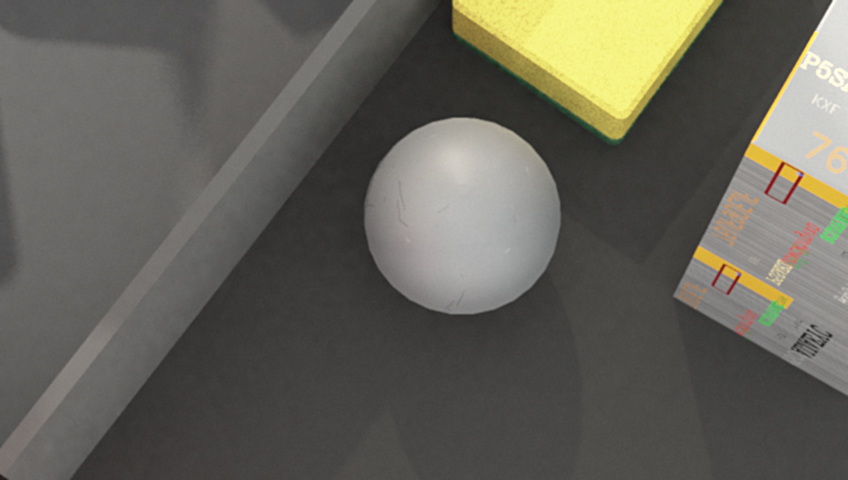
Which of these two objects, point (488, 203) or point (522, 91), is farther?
point (522, 91)

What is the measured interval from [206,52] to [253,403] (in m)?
0.13

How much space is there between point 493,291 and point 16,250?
0.17 meters

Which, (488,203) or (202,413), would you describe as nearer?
(488,203)

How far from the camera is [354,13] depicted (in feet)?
2.13

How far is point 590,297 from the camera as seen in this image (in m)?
0.70

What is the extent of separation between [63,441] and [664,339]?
0.690 feet

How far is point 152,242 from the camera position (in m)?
0.70

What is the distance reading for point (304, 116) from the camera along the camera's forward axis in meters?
0.66

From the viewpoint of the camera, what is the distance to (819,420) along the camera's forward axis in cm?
69.0

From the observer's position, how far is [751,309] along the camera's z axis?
2.169ft

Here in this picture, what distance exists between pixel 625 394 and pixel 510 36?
131 mm

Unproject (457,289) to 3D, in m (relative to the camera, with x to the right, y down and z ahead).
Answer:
(0.011, 0.016, 0.652)

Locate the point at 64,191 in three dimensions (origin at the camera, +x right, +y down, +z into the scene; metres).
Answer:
(-0.129, -0.017, 0.710)

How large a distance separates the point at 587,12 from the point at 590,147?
0.169ft

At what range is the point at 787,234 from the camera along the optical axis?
57.3 cm

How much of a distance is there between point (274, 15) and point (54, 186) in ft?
0.33

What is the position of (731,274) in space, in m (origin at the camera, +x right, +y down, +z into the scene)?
(0.099, 0.011, 0.638)

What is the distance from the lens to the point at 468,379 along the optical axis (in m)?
0.69

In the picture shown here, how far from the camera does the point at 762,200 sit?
1.834 ft
